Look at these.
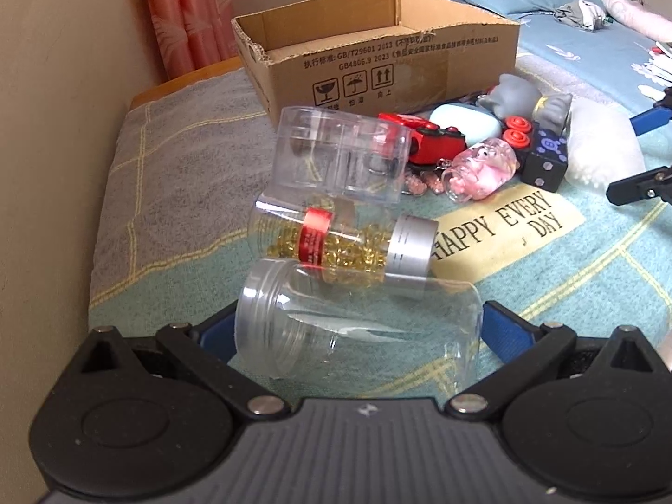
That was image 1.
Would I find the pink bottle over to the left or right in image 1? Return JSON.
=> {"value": "right"}
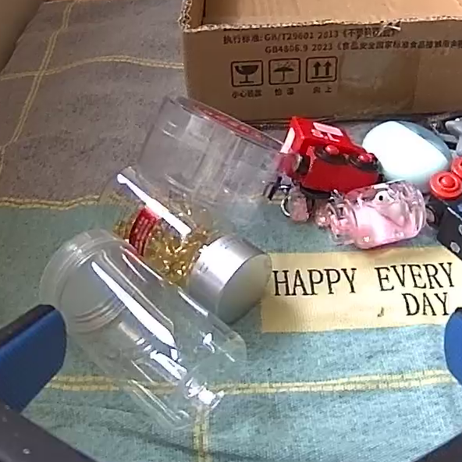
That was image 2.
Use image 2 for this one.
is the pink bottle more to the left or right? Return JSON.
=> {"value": "right"}
